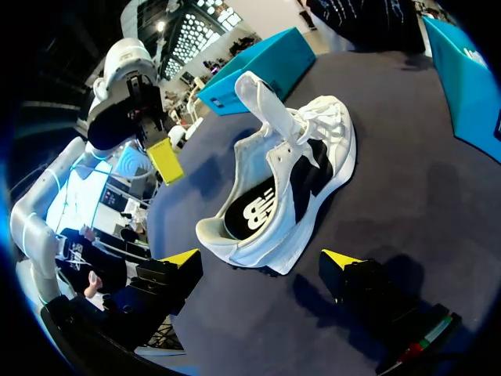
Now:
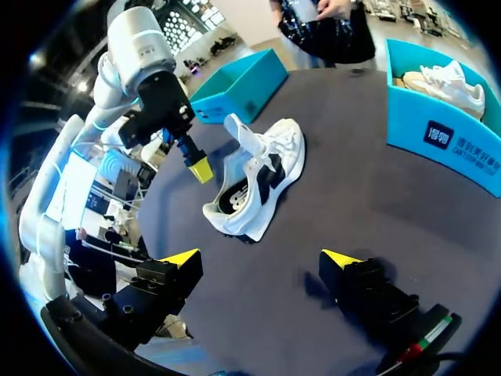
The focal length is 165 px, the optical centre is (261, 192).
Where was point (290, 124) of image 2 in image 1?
[333, 100]
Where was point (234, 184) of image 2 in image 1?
[252, 186]
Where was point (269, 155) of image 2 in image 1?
[309, 141]
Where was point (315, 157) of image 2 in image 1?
[370, 150]
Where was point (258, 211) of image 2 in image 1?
[290, 234]
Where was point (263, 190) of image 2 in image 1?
[300, 199]
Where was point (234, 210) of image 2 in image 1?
[250, 230]
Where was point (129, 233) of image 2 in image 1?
[146, 232]
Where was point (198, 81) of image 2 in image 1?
hidden
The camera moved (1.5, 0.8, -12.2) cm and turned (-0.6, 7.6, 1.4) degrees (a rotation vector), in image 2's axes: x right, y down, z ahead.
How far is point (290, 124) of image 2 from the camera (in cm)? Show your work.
Same point in image 1: (333, 100)
Lens distortion: too large to triangulate
Depth ≈ 33.7 cm
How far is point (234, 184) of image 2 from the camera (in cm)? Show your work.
Same point in image 1: (252, 186)
Lens distortion: small
Without the rotation = (252, 186) rotated by (0.6, -7.6, -1.4) degrees = (230, 185)
Disparity in x = 230 − 234 = -4 px, too small to triangulate
Depth ≈ 32.8 cm
